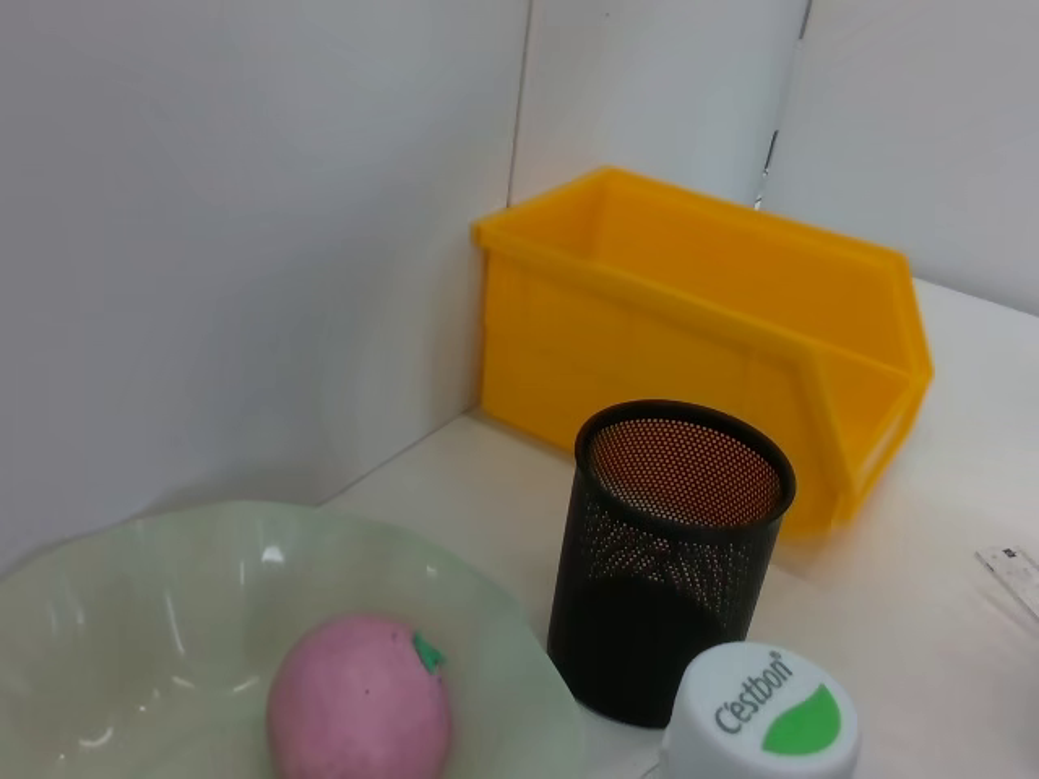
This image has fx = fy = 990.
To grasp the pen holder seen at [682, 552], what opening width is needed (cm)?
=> 7.6 cm
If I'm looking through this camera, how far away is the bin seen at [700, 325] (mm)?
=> 455 mm
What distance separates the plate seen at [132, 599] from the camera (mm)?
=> 368 mm
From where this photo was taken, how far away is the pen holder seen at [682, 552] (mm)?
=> 343 mm
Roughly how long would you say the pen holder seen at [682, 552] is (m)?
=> 0.129 m
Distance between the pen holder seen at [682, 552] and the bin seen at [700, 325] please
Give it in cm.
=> 14.4 cm
